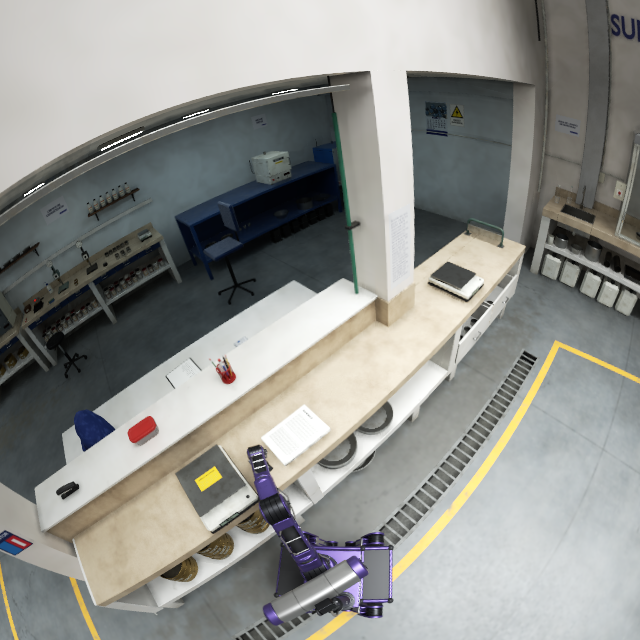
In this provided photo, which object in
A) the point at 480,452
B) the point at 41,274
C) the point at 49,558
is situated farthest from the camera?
the point at 41,274

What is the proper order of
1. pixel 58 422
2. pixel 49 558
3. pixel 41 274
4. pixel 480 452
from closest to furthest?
pixel 49 558 → pixel 480 452 → pixel 58 422 → pixel 41 274

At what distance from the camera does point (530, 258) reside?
155.05 inches

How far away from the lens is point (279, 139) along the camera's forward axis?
543.0 centimetres

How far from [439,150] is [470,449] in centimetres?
447.7

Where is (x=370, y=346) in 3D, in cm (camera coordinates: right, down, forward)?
(31.5, 16.5, 197.8)

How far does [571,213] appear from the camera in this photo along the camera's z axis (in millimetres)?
3125

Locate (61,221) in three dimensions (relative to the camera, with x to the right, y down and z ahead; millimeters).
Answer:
(-3897, -1485, 3572)

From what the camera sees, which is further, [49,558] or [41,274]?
[41,274]

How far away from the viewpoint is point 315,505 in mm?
2101

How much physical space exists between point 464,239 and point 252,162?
3.703 m

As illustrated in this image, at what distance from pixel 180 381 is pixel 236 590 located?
61.64 inches

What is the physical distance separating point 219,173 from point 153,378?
4262 millimetres

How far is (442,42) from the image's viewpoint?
1.241m

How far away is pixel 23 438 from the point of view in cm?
277.4

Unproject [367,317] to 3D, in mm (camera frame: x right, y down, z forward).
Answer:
(307, -16, 2057)

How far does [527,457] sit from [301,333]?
2.041 metres

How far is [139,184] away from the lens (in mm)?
4198

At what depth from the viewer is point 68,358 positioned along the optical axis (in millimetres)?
3569

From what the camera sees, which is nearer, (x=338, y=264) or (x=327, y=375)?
(x=327, y=375)

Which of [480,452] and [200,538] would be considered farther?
[480,452]

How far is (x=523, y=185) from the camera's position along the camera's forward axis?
10.274ft

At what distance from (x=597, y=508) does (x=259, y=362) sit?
2768mm
